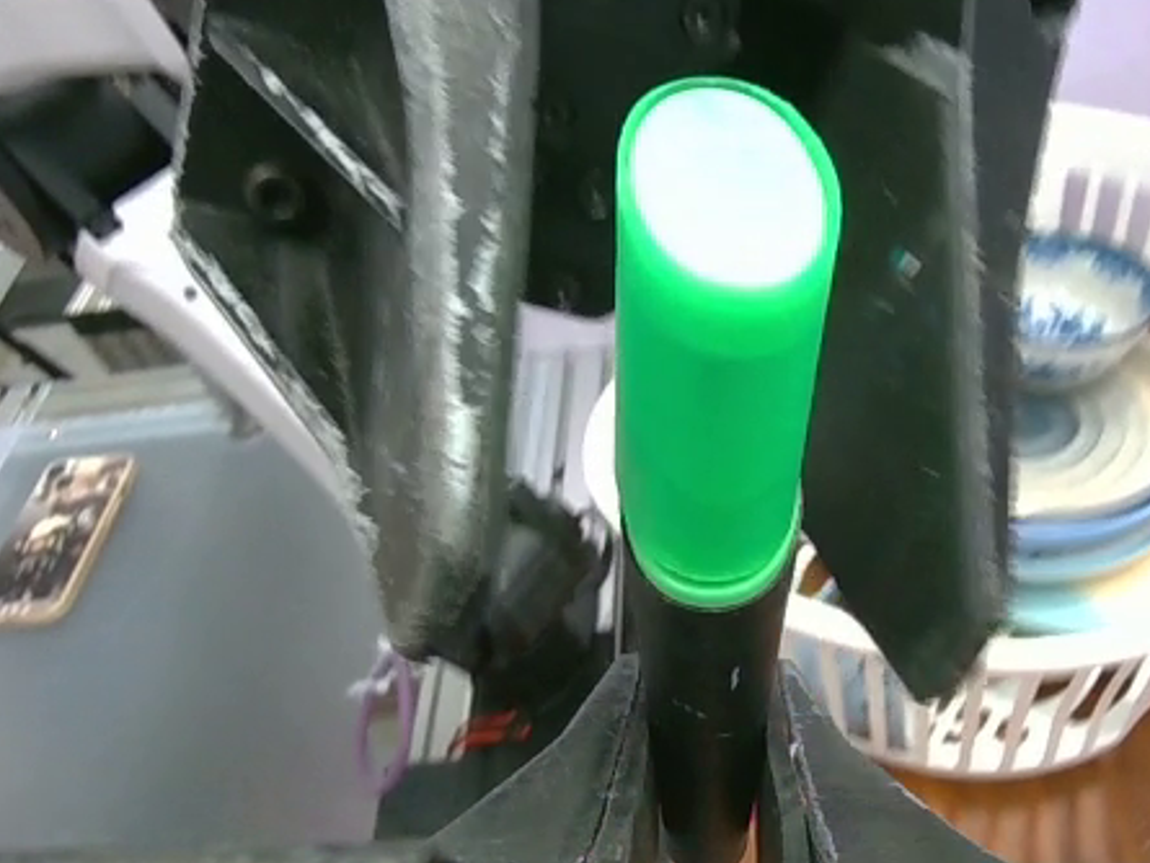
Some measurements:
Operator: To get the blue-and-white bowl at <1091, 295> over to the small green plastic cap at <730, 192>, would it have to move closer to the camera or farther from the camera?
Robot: Closer
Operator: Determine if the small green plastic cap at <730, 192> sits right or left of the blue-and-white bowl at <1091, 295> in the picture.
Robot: Left
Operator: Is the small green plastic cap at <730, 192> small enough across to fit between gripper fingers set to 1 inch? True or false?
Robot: True
